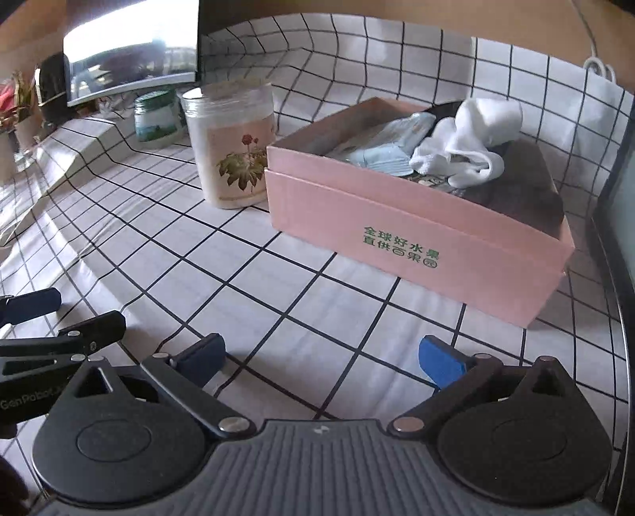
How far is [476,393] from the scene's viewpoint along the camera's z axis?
0.065 meters

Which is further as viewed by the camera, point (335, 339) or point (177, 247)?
point (177, 247)

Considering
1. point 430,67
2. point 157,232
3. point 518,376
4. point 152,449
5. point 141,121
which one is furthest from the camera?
point 141,121

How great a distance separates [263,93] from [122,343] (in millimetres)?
201

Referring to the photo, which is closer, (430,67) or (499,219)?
(499,219)

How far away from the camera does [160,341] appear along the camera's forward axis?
0.151 meters

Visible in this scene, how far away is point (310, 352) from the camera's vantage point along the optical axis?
15.1 centimetres

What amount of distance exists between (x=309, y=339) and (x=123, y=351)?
4.54 inches

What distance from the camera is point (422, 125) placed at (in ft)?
0.721

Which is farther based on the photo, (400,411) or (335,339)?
(335,339)

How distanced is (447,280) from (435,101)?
27.4 cm

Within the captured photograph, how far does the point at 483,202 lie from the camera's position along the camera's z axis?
0.143 meters

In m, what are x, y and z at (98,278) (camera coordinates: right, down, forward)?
(-0.178, 0.010, 0.185)

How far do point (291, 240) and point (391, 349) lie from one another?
107mm

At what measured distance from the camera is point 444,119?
21.3 centimetres

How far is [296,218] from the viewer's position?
0.665ft

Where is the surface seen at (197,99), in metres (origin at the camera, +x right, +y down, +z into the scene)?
(-0.093, -0.123, 0.179)

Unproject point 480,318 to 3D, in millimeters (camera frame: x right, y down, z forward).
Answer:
(97, 32, 162)

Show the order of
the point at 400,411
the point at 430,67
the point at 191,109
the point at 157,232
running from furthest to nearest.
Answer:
the point at 430,67 → the point at 157,232 → the point at 191,109 → the point at 400,411

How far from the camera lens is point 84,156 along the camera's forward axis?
1.056 feet

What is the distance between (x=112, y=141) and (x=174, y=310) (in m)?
0.381

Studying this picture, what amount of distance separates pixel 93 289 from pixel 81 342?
8.5 cm

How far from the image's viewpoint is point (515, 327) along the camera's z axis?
155 millimetres
